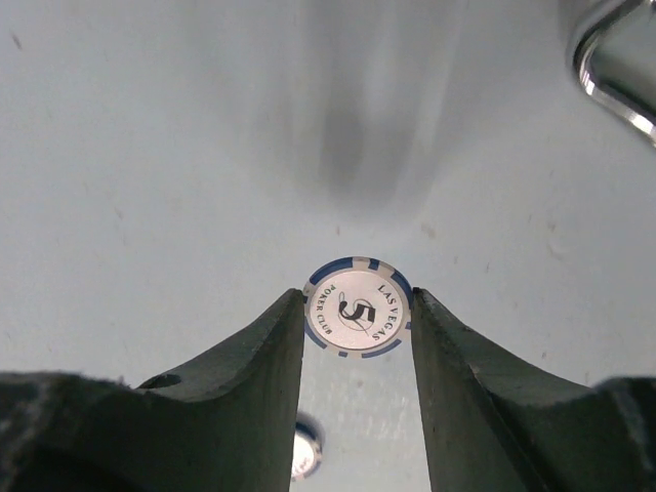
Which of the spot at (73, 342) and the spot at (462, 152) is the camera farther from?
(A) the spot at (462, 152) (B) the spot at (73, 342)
B

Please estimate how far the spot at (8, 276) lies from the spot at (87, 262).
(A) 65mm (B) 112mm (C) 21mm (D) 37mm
D

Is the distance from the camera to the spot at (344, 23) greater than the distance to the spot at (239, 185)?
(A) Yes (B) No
B

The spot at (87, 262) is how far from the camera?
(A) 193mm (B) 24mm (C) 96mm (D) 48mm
A

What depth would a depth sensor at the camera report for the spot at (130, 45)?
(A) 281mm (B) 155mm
B

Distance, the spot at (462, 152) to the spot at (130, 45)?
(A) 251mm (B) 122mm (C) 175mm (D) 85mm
B

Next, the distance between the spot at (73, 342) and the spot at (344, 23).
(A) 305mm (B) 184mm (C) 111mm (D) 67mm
B

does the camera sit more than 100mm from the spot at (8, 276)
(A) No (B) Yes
B

